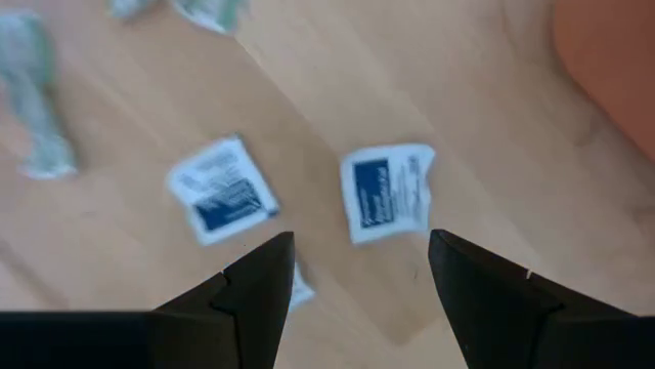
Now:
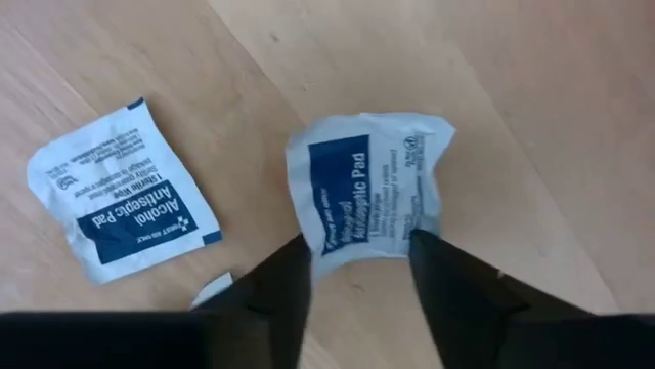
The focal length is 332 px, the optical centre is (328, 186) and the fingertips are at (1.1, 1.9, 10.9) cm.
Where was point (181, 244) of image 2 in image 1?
[254, 218]
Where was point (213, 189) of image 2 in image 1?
[273, 182]
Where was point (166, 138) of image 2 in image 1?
[250, 155]
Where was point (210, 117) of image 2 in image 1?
[272, 142]
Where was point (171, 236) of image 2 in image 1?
[248, 213]
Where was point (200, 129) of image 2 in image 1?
[265, 149]
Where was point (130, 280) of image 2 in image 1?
[221, 243]
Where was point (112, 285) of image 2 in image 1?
[210, 246]
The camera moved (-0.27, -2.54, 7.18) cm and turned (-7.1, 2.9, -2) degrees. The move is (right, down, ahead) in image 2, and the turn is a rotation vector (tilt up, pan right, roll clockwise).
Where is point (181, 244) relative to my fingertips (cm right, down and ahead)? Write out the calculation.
Match in image 1: (254, 218)
Lens distortion: small
Without the rotation = (254, 218) rotated by (7.1, -2.9, 2) degrees = (236, 174)
Parallax in y = 174 - 244 = -70 px
Pixels from centre = 174 - 186 = -12 px
Depth = (focal length * move down - pixels from centre * move ahead) / parallax = (332 * (-2.54) - (-12) * 7.18) / (-70) = (-843.28 - (-86.16)) / (-70) = -757.12 / (-70) = 10.8 cm
Right of the camera = (x - centre x) * depth / focal length = (181 - 328) * 10.8 / 332 = -4.8 cm
Down from the camera = (y - centre y) * depth / focal length = (244 - 186) * 10.8 / 332 = 1.9 cm
Offset = (right, down, depth) - fingertips = (-4.8, 1.9, 10.8) - (1.1, 1.9, 10.9) = (-5.9, 0.0, -0.1) cm
Between the fingers? no
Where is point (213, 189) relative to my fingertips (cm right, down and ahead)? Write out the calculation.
Match in image 1: (273, 182)
Lens distortion: small
Without the rotation = (273, 182) rotated by (7.1, -2.9, 2) degrees = (256, 138)
Parallax in y = 138 - 189 = -51 px
Pixels from centre = 138 - 186 = -48 px
Depth = (focal length * move down - pixels from centre * move ahead) / parallax = (332 * (-2.54) - (-48) * 7.18) / (-51) = (-843.28 - (-344.64)) / (-51) = -498.64 / (-51) = 9.8 cm
Right of the camera = (x - centre x) * depth / focal length = (213 - 328) * 9.8 / 332 = -3.4 cm
Down from the camera = (y - centre y) * depth / focal length = (189 - 186) * 9.8 / 332 = 0.1 cm
Offset = (right, down, depth) - fingertips = (-3.4, 0.1, 9.8) - (1.1, 1.9, 10.9) = (-4.5, -1.8, -1.1) cm
Between the fingers? no
